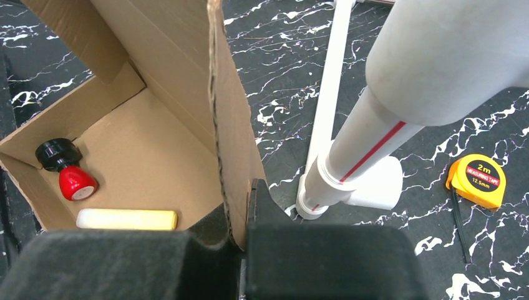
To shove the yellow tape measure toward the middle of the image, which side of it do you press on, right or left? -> right
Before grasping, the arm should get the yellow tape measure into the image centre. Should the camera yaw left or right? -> right
